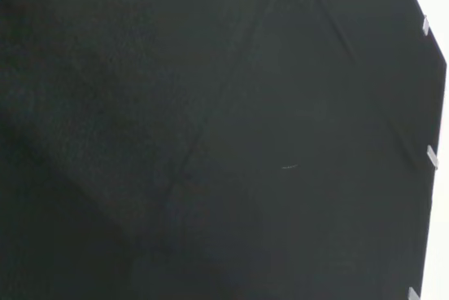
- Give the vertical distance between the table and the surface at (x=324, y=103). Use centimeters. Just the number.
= 0.0
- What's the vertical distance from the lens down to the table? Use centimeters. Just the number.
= 29.5
